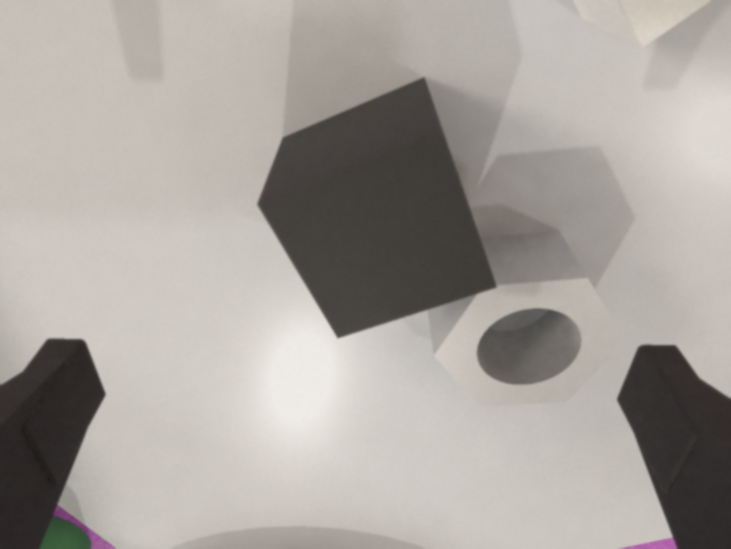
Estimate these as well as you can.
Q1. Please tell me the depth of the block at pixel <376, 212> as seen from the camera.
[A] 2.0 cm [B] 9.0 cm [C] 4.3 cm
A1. [B]

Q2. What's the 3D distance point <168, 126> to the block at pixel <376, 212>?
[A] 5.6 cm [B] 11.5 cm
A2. [A]

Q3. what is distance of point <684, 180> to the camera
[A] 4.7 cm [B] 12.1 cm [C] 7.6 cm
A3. [B]

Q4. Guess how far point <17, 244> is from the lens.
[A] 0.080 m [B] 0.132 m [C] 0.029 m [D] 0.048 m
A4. [B]

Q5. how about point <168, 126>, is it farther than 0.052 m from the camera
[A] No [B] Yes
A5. [B]

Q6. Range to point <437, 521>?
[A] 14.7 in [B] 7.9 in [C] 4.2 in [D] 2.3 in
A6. [B]

